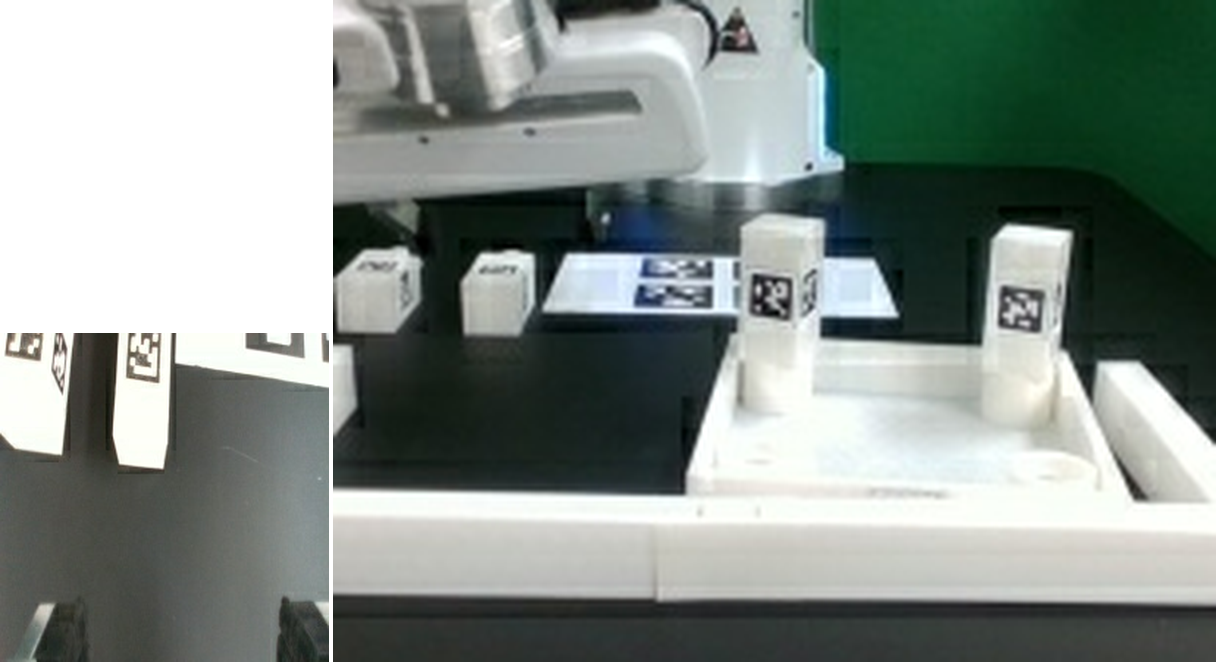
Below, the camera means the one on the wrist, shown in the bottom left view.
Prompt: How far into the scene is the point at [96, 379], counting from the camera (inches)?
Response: 6.4 inches.

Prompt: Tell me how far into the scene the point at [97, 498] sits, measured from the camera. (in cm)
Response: 15.4 centimeters.

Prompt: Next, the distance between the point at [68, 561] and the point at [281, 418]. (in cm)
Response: 15.9 centimeters.

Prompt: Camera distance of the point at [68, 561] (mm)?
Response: 148 millimeters.

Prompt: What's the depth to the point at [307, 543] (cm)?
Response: 16.3 centimeters.

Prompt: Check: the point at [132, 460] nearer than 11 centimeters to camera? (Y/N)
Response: N.

